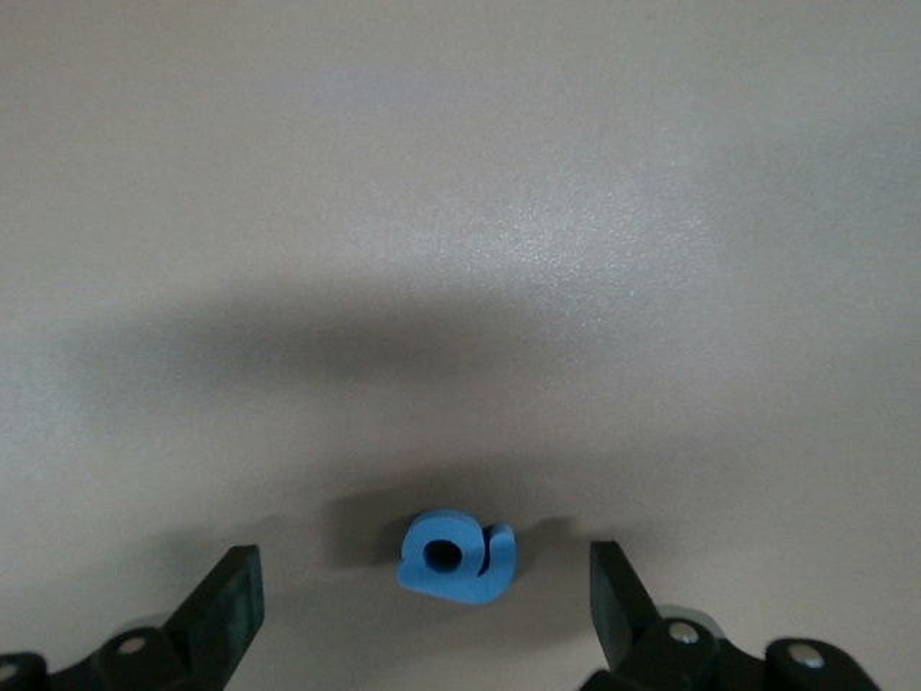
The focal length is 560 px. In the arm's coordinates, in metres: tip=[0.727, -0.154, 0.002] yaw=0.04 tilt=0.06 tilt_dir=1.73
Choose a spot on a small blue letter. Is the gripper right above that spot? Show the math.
Small blue letter: pixel (456, 559)
Going straight down, the gripper lands at: (427, 550)
Offset right in the picture ≈ 0.009 m
Offset up in the picture ≈ -0.003 m
Picture right, in the arm's axes = (cos(yaw), sin(yaw)) = (cos(0.04), sin(0.04)) = (0.999, 0.040)
Picture up, in the arm's axes = (-sin(yaw), cos(yaw)) = (-0.040, 0.999)
Move = offset right × picture right + offset up × picture up = 0.009 × (0.999, 0.040) + (-0.003) × (-0.040, 0.999) = (0.009, -0.003) m
Target = tip + move = (0.727, -0.154) + (0.009, -0.003) = (0.736, -0.157) m
Distance to move = √(0.009² + (-0.003)²) = 0.009 m
Lined up (within 0.02 m)? 0.009 < 0.02, so yes
